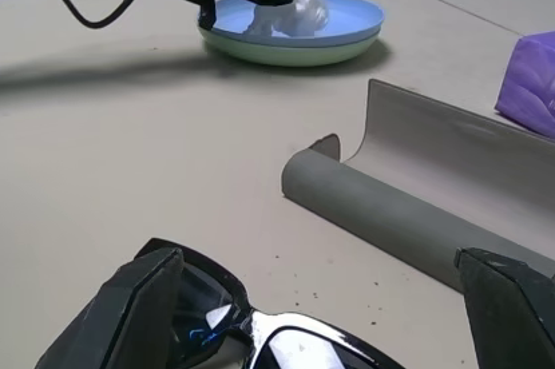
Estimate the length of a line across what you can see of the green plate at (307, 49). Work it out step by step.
True span: about 14.4 cm
Endpoints: (210, 46), (363, 51)
Span in pixels = sqrt((363 - 210)^2 + (51 - 46)^2) = 153 px
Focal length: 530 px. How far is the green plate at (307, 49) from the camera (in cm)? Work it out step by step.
Distance = focal length * true span / span in pixels = 530 * 14.4 / 153 = 49.9 cm
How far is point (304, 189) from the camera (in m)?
0.298
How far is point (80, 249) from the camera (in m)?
0.258
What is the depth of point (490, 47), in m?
0.568
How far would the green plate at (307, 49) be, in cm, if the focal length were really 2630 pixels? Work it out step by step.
Distance = focal length * true span / span in pixels = 2630 * 14.4 / 153 = 247.5 cm
